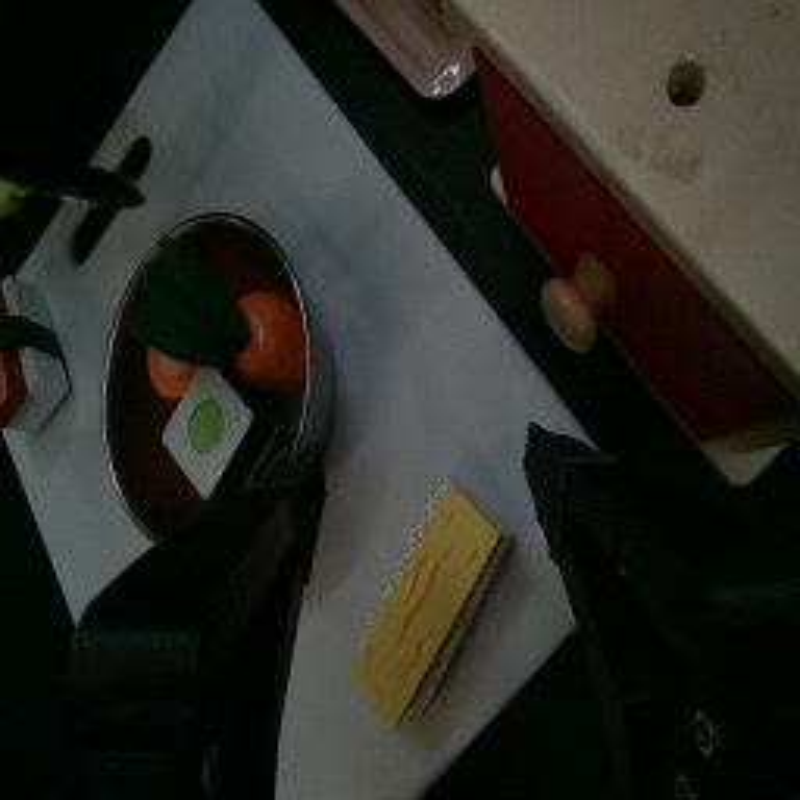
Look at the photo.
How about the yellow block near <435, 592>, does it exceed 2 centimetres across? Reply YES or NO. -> YES
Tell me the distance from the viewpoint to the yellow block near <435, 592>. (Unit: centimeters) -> 19.2 centimetres
